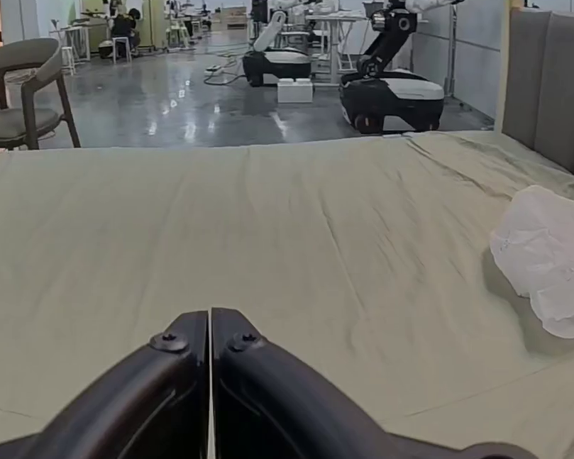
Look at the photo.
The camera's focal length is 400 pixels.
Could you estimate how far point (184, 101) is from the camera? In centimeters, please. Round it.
I'd say 357 centimeters.
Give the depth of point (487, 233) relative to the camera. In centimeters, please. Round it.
About 62 centimeters from the camera.
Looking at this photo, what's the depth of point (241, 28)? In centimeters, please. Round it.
Depth: 659 centimeters.
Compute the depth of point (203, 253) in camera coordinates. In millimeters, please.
The depth is 579 millimeters.
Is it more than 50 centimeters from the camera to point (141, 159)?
Yes
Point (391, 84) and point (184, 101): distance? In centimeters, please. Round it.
It comes to 203 centimeters.
